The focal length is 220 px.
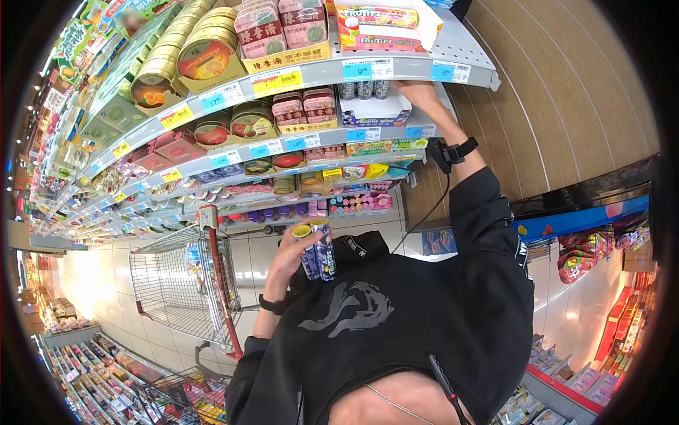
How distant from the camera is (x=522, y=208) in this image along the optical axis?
0.506 m

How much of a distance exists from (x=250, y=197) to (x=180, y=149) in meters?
0.616

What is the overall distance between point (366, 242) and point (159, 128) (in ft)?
1.865

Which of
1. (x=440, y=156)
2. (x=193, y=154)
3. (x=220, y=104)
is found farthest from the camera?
(x=193, y=154)

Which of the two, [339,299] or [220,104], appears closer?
[220,104]

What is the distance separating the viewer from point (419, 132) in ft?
1.576

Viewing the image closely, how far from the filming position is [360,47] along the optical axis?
0.833 feet

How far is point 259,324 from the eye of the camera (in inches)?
16.37

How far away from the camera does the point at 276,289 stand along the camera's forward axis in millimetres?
436

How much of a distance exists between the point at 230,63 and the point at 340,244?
511mm

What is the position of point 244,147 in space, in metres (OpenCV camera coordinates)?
(-0.224, -0.155, 0.474)

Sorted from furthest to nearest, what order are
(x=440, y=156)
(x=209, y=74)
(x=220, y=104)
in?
(x=440, y=156) > (x=220, y=104) > (x=209, y=74)

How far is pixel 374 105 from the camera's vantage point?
0.465 m

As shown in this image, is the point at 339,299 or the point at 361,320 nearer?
the point at 361,320

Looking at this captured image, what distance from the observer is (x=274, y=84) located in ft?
0.950

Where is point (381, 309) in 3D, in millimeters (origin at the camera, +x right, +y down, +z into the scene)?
(71, 157, 319)

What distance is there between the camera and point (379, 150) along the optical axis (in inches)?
26.64

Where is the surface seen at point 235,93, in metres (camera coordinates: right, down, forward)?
(-0.168, -0.195, 0.289)

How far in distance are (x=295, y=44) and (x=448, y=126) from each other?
0.970ft

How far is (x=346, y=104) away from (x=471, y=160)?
30.8cm

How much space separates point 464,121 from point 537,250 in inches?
21.40

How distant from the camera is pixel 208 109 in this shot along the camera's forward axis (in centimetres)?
30.2
